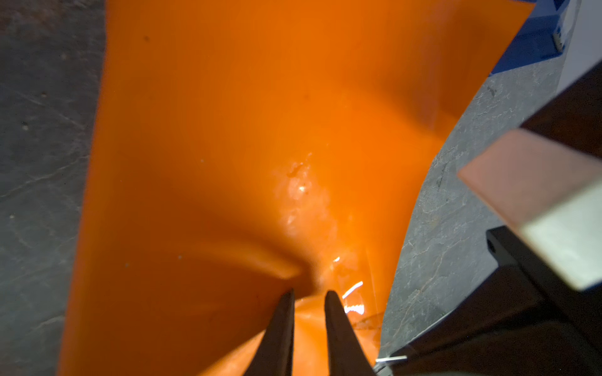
By my estimate, the spot at pixel (323, 136) is 7.5 centimeters from the camera.
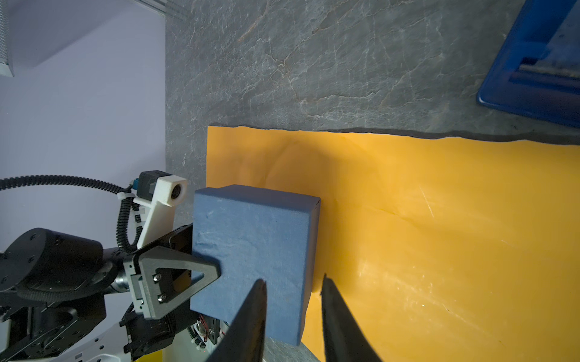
By my estimate, the spot at pixel (393, 108) is 20.0 centimeters from the camera.
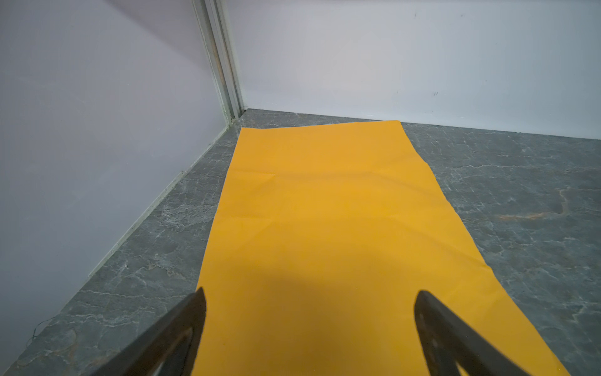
By my estimate, the spot at pixel (315, 248) is 22.1 centimeters from the camera.
